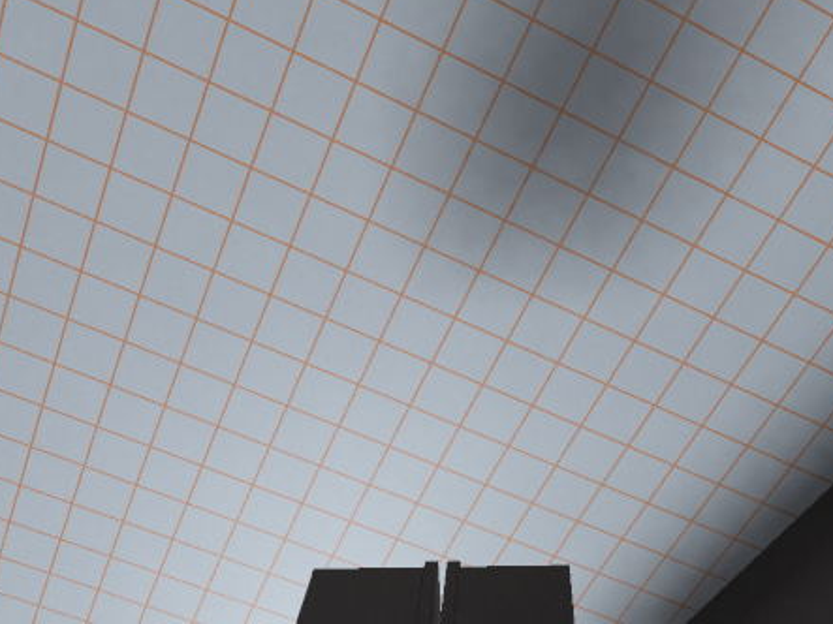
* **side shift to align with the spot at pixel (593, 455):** Right 23 millimetres.
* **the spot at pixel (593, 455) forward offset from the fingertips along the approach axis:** 32 millimetres.
